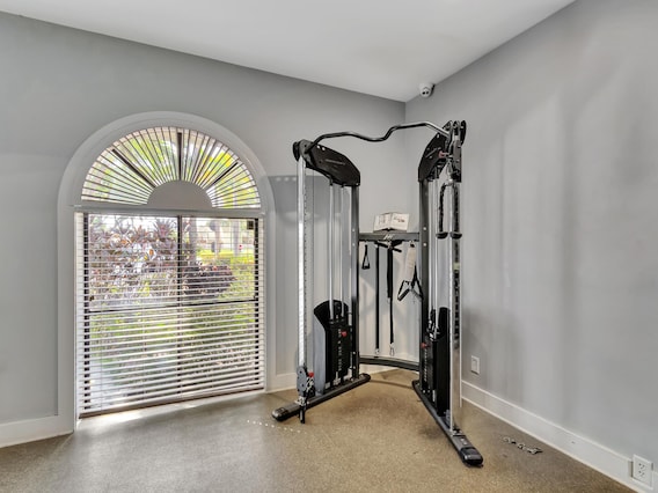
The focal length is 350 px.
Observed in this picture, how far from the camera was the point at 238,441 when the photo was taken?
2.18 meters

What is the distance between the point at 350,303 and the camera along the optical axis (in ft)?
10.2

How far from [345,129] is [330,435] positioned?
2489 millimetres

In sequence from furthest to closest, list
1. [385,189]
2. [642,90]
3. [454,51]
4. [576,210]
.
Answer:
1. [385,189]
2. [454,51]
3. [576,210]
4. [642,90]

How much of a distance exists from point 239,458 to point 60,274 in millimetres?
1623

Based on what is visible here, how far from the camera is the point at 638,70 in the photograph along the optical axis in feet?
5.63

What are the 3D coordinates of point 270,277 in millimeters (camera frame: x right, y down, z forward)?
(-479, 252, 2864)

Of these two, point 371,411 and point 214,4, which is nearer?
point 214,4

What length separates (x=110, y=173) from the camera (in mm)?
2457

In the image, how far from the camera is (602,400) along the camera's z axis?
73.8 inches

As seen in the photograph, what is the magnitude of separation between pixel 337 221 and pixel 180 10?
1.86 m

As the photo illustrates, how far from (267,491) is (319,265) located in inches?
68.0

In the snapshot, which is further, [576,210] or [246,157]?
[246,157]

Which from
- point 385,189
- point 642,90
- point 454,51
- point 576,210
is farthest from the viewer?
point 385,189

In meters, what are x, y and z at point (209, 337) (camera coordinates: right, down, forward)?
(-0.94, 0.71, 2.73)

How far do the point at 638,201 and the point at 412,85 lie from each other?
200cm

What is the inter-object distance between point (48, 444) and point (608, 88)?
3.84 metres

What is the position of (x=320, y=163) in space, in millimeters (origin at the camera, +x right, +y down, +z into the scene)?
(-65, -627, 2641)

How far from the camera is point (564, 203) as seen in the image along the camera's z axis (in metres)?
2.07

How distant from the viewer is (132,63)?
2.46 m

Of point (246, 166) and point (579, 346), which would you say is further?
point (246, 166)

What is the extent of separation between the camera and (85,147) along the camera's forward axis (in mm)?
2331

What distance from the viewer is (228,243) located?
9.15 ft
